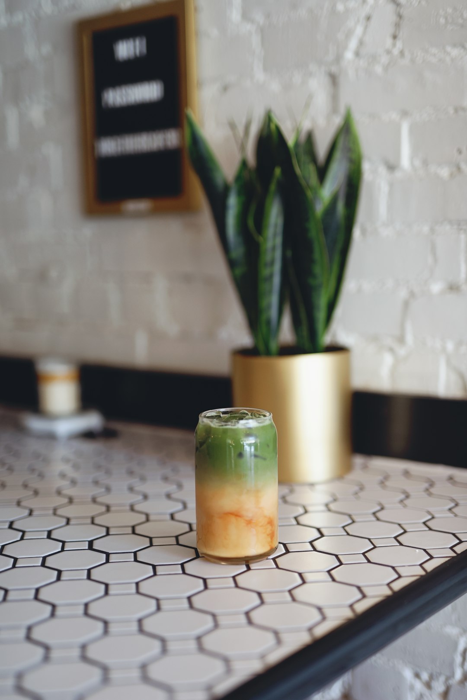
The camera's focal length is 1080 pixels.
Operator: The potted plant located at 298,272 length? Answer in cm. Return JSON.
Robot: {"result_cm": 42}
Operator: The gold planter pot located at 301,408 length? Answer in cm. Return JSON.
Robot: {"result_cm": 15}
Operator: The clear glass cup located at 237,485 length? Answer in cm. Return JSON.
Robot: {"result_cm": 14}
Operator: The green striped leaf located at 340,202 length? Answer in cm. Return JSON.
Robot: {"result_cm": 24}
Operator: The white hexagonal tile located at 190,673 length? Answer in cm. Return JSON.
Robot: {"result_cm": 6}
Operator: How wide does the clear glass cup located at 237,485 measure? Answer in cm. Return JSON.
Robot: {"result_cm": 7}
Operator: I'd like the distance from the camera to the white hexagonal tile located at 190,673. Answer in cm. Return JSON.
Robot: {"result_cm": 83}
